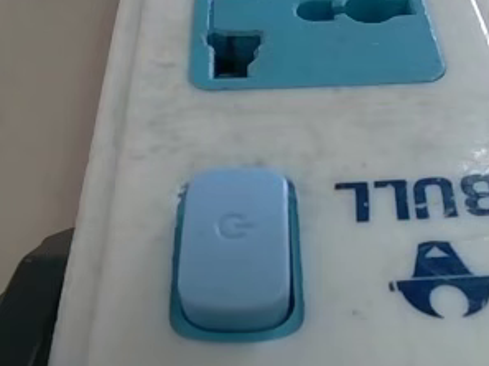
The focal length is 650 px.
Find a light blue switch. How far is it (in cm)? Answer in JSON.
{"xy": [234, 287], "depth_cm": 6.1}
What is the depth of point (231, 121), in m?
0.077
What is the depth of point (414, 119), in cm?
7.6
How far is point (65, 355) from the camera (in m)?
0.061
